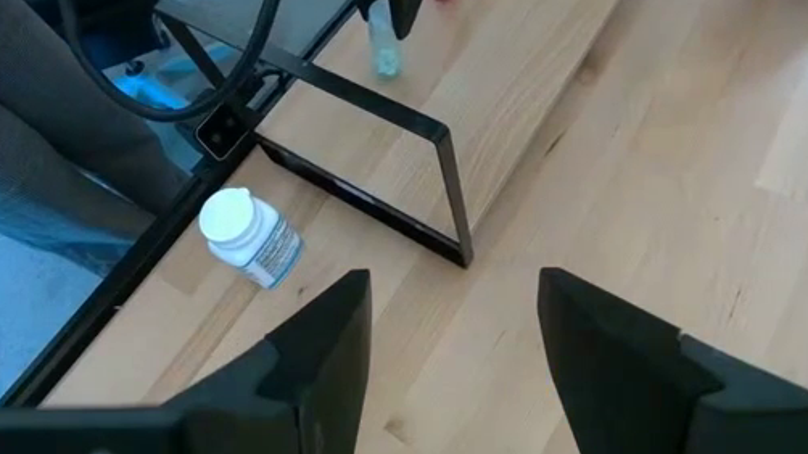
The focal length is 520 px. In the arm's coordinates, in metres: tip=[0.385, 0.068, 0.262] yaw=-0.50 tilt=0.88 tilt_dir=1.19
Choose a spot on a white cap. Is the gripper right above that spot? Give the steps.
White cap: at (229, 210)
Going straight down, the gripper lands at: (491, 428)
Gap right in the picture ≈ -0.164 m
Gap up in the picture ≈ 0.130 m
Picture right, in the arm's axes = (cos(yaw), sin(yaw)) = (cos(-0.50), sin(-0.50)) = (0.878, -0.479)
Picture up, in the arm's axes = (-sin(yaw), cos(yaw)) = (0.479, 0.878)
Move = gap right * picture right + gap up * picture up = -0.164 * (0.878, -0.479) + 0.130 * (0.479, 0.878) = (-0.082, 0.193) m
Goal = tip + move = (0.385, 0.068) + (-0.082, 0.193) = (0.303, 0.261) m
Distance to move = sqrt((-0.082)^2 + 0.193^2) = 0.210 m
Lined up (within 0.02 m)? 0.210 >= 0.02, so no
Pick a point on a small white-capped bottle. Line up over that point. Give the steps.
Small white-capped bottle: at (253, 240)
Going straight down, the gripper lands at: (491, 428)
Gap right in the picture ≈ -0.153 m
Gap up in the picture ≈ 0.115 m
Picture right, in the arm's axes = (cos(yaw), sin(yaw)) = (cos(-0.50), sin(-0.50)) = (0.878, -0.479)
Picture up, in the arm's axes = (-sin(yaw), cos(yaw)) = (0.479, 0.878)
Move = gap right * picture right + gap up * picture up = -0.153 * (0.878, -0.479) + 0.115 * (0.479, 0.878) = (-0.079, 0.174) m
Goal = tip + move = (0.385, 0.068) + (-0.079, 0.174) = (0.306, 0.242) m
Distance to move = sqrt((-0.079)^2 + 0.174^2) = 0.191 m
Lined up before the move (within 0.02 m)? 0.191 >= 0.02, so no
